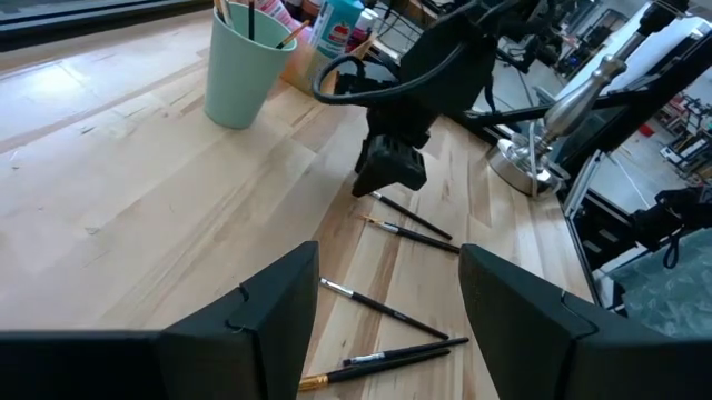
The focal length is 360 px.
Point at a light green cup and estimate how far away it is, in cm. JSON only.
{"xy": [246, 66], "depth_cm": 33.7}
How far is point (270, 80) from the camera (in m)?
0.362
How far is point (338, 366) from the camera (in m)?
0.271
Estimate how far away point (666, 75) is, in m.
0.629
